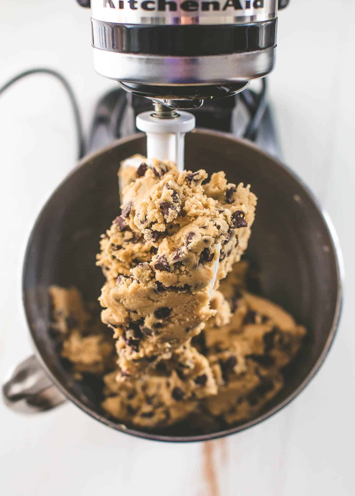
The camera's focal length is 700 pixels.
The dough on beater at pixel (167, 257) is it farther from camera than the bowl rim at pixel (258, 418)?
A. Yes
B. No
B.
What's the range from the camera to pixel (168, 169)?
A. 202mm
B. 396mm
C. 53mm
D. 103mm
B.
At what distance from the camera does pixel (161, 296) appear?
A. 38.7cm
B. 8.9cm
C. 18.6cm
A.
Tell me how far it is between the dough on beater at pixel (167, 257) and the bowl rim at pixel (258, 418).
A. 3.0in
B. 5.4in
B.
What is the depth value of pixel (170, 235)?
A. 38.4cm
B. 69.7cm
A.
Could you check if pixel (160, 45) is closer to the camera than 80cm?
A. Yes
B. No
A.
